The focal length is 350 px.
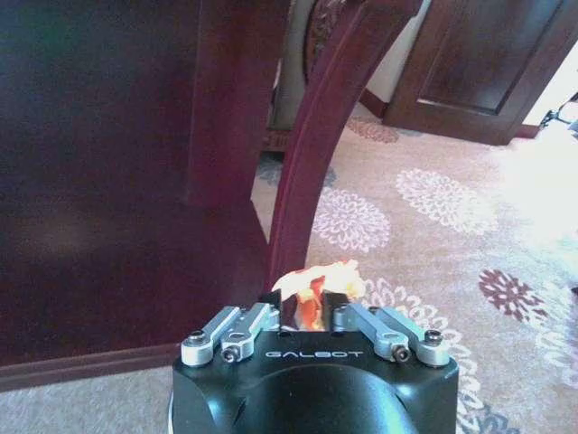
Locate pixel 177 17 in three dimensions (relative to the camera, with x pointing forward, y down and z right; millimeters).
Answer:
(679, -389, -207)

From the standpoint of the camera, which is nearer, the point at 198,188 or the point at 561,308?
the point at 198,188

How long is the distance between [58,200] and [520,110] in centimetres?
236.4

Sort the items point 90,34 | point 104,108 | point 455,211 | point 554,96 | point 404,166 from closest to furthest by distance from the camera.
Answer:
1. point 90,34
2. point 104,108
3. point 455,211
4. point 404,166
5. point 554,96

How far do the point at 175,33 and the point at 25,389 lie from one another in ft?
2.31

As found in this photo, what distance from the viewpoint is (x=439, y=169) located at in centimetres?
171.4

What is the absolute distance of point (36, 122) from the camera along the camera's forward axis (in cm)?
71.1

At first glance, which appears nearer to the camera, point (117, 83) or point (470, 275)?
point (117, 83)

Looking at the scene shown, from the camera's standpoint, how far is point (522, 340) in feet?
3.13

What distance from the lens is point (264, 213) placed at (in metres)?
1.11

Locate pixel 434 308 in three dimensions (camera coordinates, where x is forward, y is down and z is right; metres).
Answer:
(0.975, 0.250, 0.417)

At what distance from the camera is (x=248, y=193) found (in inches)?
39.54

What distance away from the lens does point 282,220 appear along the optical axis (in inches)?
23.83

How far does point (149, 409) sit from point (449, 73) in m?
2.01

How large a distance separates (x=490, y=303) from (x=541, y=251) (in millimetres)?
485

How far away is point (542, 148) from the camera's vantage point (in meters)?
2.36

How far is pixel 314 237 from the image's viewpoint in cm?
109.4
